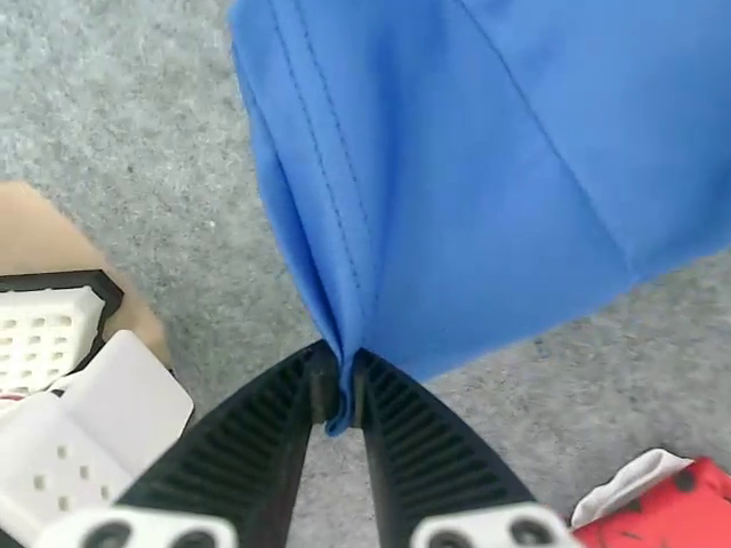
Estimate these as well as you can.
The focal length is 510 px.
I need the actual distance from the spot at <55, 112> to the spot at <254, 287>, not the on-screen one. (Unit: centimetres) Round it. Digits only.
9
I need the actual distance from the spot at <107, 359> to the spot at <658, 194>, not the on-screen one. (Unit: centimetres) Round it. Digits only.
19
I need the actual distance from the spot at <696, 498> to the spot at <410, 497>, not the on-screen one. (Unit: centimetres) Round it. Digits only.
19
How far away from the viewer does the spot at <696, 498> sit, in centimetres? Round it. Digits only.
22
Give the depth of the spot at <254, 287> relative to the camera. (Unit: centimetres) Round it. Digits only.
20
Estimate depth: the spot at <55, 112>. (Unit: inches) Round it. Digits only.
7
